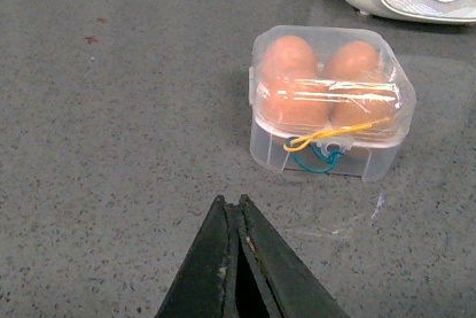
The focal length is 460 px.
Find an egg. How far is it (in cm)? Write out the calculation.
Pixel: (357, 60)
Opposite edges: (328, 60), (379, 60)
Apparent span = 379 − 328 = 51 px
Actual span ≈ 3.4 cm
Depth = focal length × actual span / apparent span = 460 × 3.4 / 51 = 30.7 cm
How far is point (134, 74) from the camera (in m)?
0.401
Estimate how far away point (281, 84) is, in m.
0.289
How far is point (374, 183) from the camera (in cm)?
30.2
